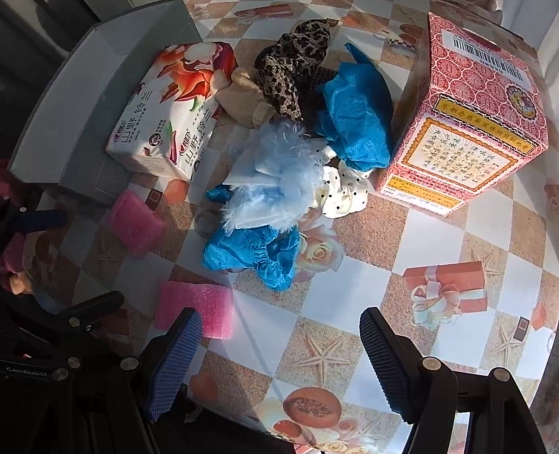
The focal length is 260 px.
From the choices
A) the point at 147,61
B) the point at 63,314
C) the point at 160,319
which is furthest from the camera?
the point at 147,61

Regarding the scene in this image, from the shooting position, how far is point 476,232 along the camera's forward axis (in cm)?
21.1

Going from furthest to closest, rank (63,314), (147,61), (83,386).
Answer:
(147,61), (63,314), (83,386)

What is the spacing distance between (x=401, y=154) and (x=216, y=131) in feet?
0.655

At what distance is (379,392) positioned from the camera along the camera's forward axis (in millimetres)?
189

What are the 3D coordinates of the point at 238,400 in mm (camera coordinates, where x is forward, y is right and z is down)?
(201, -38, 159)

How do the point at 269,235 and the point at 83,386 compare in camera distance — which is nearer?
the point at 83,386

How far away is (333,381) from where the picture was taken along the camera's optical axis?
0.650 feet

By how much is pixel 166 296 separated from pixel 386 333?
0.195 meters

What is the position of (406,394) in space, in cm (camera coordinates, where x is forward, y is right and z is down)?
(6.2, 4.0, 5.1)

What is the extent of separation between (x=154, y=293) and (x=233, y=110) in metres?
0.203

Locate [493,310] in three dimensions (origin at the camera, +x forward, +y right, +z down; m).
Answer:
(0.191, 0.218, 0.081)

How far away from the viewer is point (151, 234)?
240 mm

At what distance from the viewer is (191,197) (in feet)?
0.860

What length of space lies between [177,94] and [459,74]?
229mm

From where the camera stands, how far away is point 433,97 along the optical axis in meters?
0.099

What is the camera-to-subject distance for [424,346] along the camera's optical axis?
0.196 meters

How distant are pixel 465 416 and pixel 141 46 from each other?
0.536 metres

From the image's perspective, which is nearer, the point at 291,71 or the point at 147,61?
the point at 291,71

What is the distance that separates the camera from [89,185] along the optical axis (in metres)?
0.219

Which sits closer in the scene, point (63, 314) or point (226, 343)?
point (63, 314)

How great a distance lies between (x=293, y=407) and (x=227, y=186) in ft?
0.669

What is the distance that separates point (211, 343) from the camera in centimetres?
22.0
